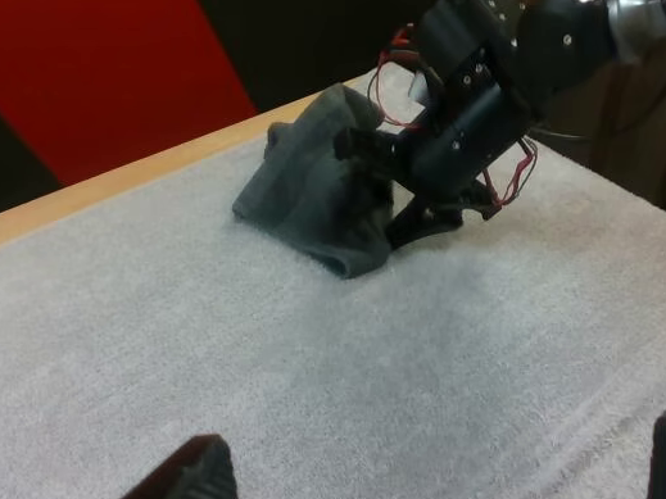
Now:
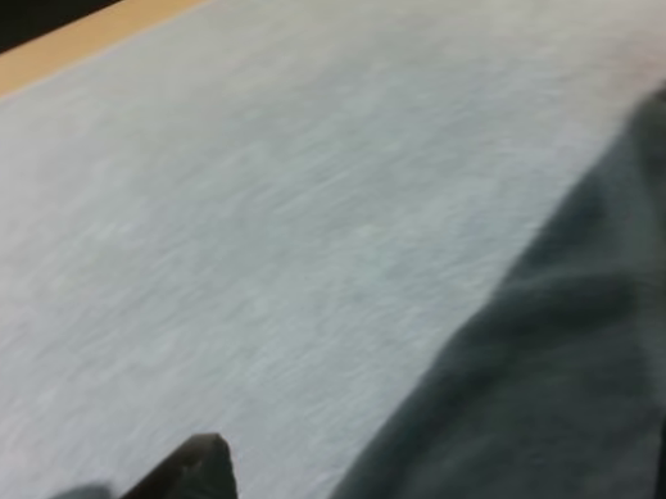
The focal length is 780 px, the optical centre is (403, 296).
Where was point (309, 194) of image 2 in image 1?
[107, 387]
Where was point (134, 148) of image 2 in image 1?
out of view
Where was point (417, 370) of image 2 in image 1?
out of view
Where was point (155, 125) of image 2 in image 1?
out of view
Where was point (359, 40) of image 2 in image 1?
[155, 254]
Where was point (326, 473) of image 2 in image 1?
out of view
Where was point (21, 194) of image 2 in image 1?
out of view
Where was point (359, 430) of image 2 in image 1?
out of view
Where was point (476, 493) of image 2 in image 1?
out of view
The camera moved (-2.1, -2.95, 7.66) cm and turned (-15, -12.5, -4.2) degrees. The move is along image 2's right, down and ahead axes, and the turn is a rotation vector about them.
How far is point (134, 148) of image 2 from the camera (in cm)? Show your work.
Match in image 1: out of view, so can't triangulate
Estimated depth ≈ 48.8 cm
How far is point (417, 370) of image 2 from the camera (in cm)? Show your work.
Match in image 1: out of view, so can't triangulate
Estimated depth ≈ 40.4 cm
